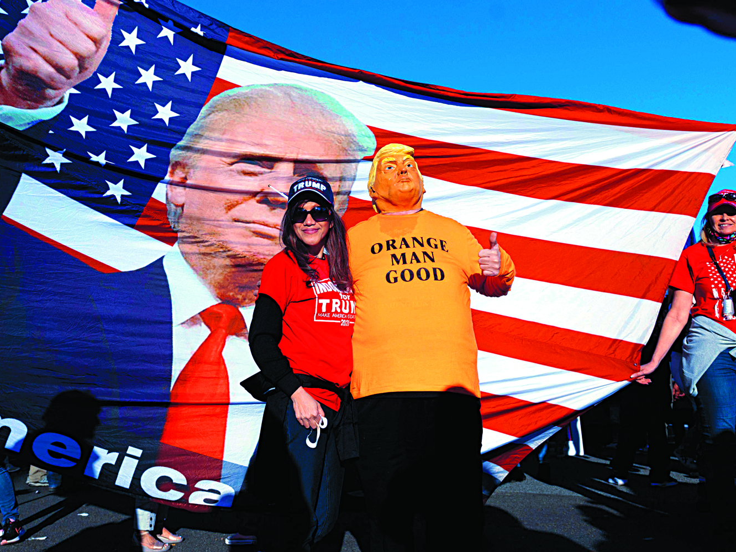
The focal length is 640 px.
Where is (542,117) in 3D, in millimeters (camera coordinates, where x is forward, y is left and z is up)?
(3921, -1044, 948)

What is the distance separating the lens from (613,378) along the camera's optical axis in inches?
139

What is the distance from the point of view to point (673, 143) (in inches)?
152

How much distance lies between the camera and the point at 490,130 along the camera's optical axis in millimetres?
3884

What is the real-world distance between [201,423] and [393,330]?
1.52 m

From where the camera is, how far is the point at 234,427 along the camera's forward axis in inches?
127

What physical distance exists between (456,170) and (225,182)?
4.44ft

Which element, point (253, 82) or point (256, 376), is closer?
point (256, 376)

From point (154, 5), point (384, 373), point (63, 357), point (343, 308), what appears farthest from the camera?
point (154, 5)

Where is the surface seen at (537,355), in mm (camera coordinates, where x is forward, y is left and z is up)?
(3624, -942, -444)

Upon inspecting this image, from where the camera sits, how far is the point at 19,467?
7.94 m

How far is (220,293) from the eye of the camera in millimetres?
3441

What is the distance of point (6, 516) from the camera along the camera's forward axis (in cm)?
411

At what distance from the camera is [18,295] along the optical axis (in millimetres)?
3115

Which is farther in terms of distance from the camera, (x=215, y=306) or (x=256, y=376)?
(x=215, y=306)

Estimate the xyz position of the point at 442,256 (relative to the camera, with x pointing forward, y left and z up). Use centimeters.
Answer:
(224, -26, 7)

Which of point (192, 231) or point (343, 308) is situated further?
point (192, 231)

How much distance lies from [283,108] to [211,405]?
5.74ft

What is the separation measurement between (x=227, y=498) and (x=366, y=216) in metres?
1.71

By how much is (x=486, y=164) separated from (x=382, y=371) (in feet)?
6.82

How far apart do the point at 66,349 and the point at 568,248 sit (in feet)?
9.13

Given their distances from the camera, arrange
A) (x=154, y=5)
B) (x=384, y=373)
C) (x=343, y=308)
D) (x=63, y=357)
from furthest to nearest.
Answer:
(x=154, y=5) > (x=63, y=357) > (x=343, y=308) > (x=384, y=373)

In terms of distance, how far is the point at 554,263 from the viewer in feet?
12.3
